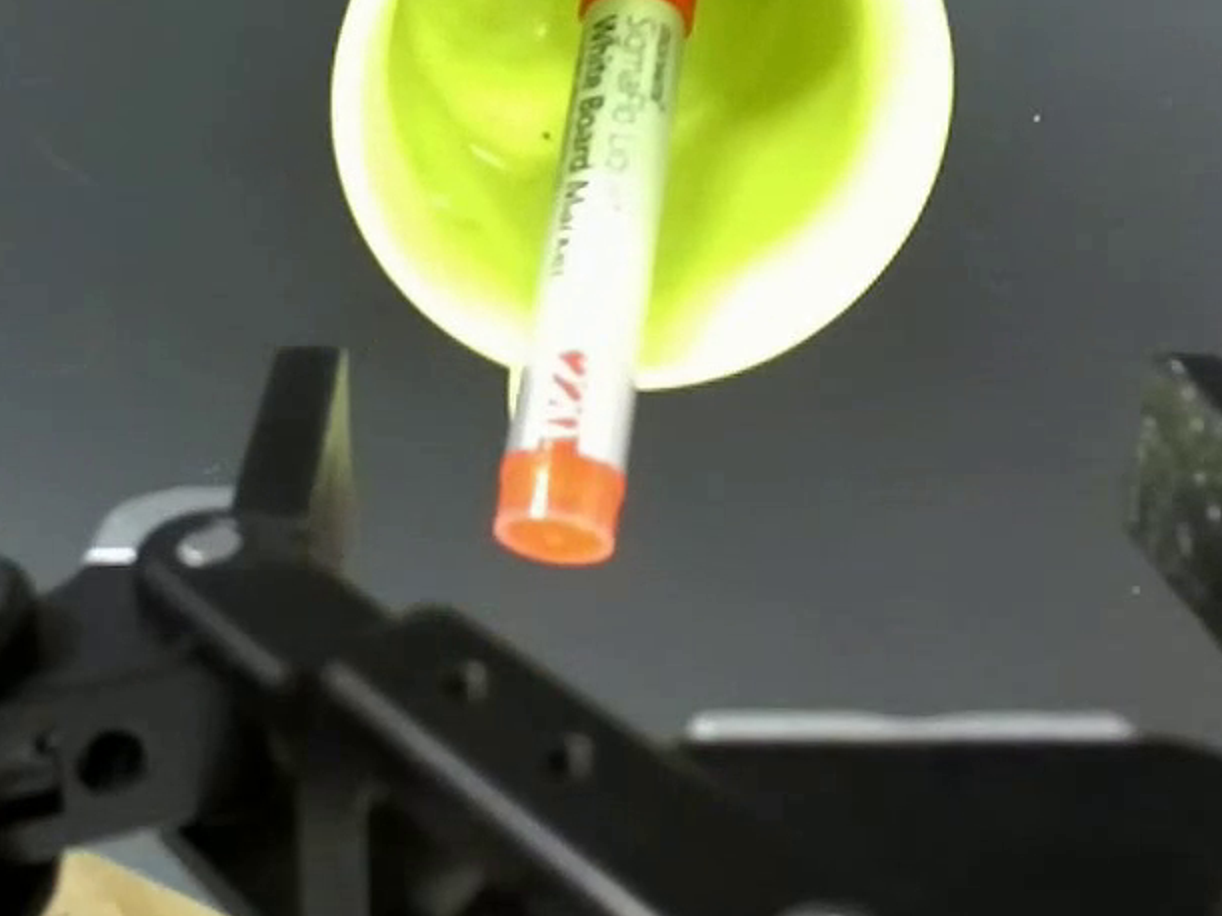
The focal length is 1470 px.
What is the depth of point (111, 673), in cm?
11.1
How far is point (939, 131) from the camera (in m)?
0.204
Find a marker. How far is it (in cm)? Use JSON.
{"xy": [561, 491], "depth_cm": 19.1}
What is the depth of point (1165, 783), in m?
0.092
